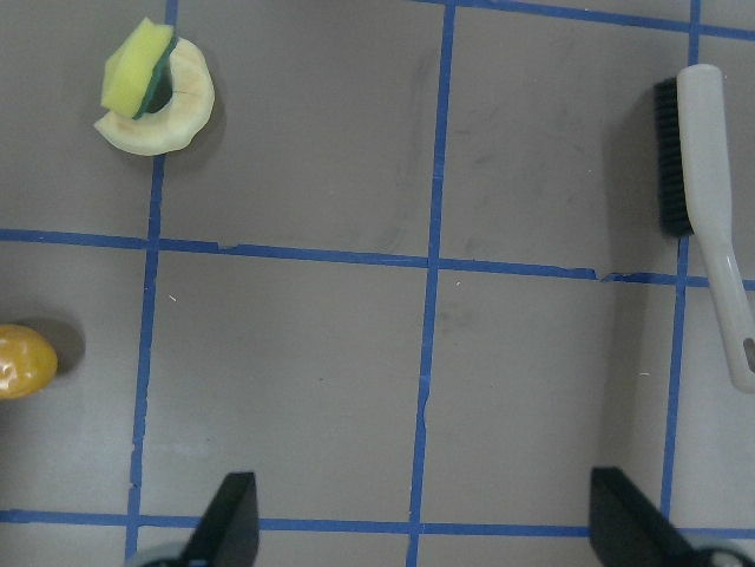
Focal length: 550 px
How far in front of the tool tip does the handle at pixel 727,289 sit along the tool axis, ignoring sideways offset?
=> 29.0 centimetres.
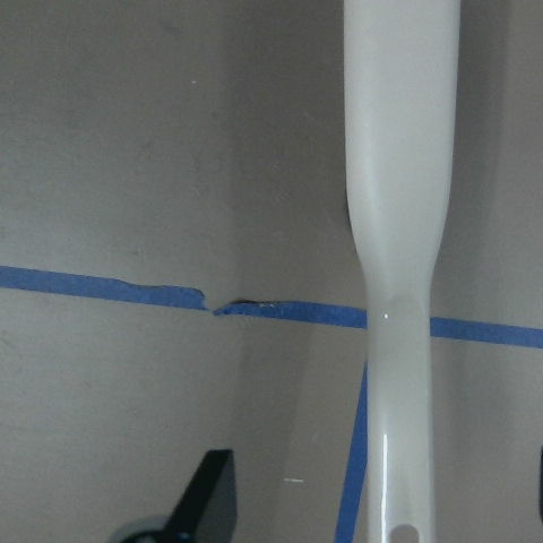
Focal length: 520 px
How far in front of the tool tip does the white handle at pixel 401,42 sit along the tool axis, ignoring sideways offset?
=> 2.8 centimetres.
